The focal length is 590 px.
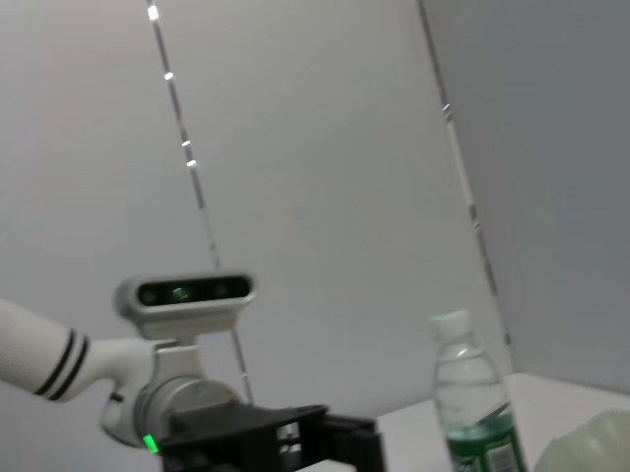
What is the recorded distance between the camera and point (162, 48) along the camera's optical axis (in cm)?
86.2

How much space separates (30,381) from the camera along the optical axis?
18.60 inches

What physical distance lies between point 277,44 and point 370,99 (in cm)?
16.3

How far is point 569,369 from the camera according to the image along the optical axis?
817 mm

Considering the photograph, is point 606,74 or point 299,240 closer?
point 606,74

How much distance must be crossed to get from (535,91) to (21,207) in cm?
68.3

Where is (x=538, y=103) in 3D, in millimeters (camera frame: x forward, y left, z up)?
(749, -271, 167)

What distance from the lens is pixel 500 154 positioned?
846 mm

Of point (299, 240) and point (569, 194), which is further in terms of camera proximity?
point (299, 240)

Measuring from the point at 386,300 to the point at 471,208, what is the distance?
0.658ft

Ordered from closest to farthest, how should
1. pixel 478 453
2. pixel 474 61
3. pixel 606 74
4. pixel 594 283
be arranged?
pixel 478 453 < pixel 606 74 < pixel 594 283 < pixel 474 61

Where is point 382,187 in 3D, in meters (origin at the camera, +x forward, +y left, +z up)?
(0.917, -0.094, 0.077)

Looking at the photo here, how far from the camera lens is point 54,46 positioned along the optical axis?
82.9 cm

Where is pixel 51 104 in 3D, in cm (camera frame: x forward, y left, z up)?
(82.1, 36.8, 18.1)

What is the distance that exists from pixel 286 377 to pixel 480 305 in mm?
323

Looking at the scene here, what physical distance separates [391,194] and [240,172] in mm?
233

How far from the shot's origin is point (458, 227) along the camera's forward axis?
0.940 metres

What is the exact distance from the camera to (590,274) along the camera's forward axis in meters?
0.736

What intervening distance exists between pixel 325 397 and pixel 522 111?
48.4 cm

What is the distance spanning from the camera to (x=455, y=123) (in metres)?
0.933

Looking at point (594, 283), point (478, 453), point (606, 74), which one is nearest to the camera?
point (478, 453)

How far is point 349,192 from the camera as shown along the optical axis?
90.5 centimetres

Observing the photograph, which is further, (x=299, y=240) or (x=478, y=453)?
(x=299, y=240)
